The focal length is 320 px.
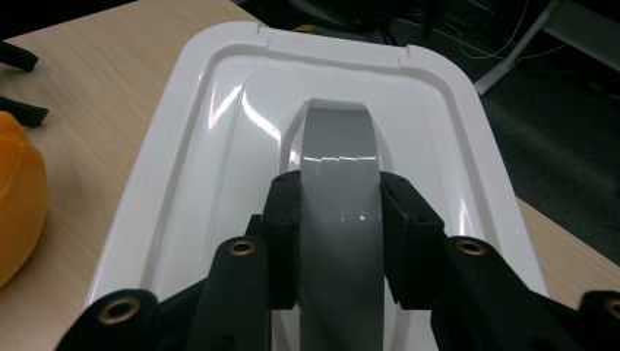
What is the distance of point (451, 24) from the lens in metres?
1.933

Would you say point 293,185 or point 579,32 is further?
point 579,32

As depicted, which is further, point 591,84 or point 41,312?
point 591,84

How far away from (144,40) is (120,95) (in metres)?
0.115

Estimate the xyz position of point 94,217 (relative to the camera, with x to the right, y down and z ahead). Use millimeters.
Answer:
(-201, 38, 295)

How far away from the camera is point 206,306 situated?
0.177ft

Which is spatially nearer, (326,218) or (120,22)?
(326,218)

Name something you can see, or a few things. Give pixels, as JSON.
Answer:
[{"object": "lid", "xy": [212, 138]}]

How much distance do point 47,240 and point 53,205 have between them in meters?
0.035

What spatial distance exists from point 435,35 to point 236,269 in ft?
6.867

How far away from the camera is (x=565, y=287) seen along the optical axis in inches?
13.17

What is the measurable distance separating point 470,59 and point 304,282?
79.00 inches

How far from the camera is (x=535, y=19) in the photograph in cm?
151.6

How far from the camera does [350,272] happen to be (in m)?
0.090

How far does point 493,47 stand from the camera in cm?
186.3

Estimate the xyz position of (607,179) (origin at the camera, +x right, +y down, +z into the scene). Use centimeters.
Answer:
(132.1, 1.2, 139.3)

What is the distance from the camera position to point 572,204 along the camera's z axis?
128.1cm

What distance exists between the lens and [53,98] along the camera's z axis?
366 millimetres
